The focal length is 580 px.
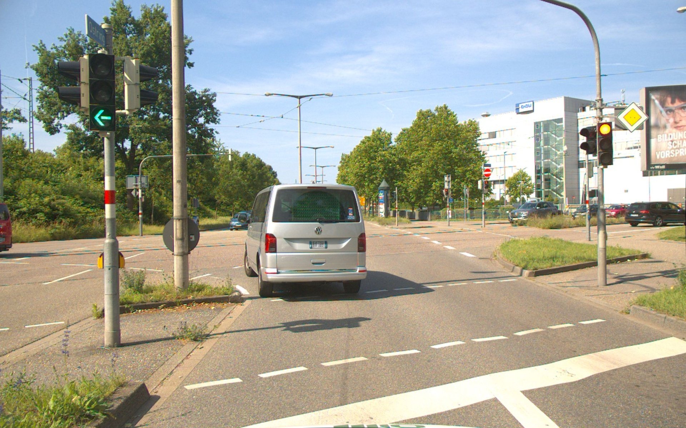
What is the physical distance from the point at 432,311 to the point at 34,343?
5.42 m

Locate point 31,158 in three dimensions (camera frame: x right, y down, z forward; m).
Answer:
(-25.36, -4.00, 46.21)

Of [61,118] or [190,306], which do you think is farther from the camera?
[61,118]

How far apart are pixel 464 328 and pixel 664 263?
9.33 metres

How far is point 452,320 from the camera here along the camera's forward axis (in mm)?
8187

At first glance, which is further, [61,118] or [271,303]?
[61,118]

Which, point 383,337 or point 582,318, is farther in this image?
point 582,318

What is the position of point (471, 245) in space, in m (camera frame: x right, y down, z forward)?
(4.82, 1.32, 22.56)

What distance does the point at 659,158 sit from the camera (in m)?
20.5

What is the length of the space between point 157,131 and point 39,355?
50450mm

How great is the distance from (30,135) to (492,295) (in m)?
58.4

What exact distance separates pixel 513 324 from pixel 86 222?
36772mm

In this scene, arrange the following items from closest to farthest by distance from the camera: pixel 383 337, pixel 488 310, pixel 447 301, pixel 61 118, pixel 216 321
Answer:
pixel 383 337 < pixel 216 321 < pixel 488 310 < pixel 447 301 < pixel 61 118

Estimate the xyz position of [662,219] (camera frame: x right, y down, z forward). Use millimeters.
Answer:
(18728, 528, 34416)

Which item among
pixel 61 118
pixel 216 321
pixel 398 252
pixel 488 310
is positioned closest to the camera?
pixel 216 321

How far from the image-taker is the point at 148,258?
1932cm

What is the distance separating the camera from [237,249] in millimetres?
22756

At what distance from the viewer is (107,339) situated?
691 cm

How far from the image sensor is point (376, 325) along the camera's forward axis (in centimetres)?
777

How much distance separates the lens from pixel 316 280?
945cm

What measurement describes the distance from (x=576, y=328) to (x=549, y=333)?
61 centimetres

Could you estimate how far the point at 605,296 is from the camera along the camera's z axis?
1034 centimetres

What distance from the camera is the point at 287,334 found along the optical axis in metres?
7.16
